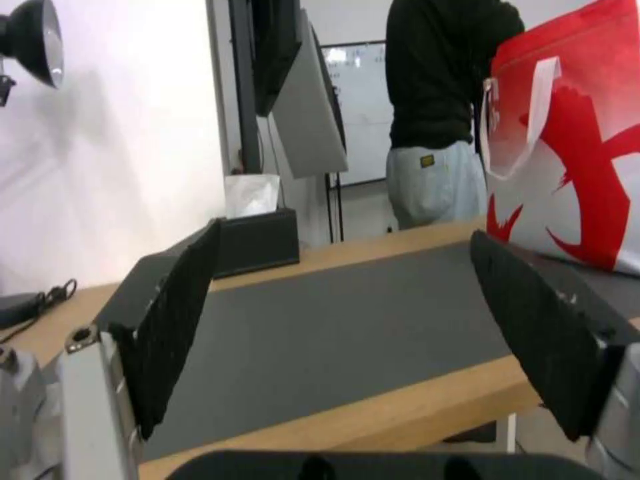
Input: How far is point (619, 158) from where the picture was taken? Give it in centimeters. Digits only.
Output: 43
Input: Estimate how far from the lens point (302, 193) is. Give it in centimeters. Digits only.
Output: 311
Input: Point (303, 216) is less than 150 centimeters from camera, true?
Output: No
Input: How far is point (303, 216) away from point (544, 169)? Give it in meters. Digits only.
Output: 2.69
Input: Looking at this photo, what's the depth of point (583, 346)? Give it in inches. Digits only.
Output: 3
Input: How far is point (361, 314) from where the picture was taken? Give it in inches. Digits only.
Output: 18
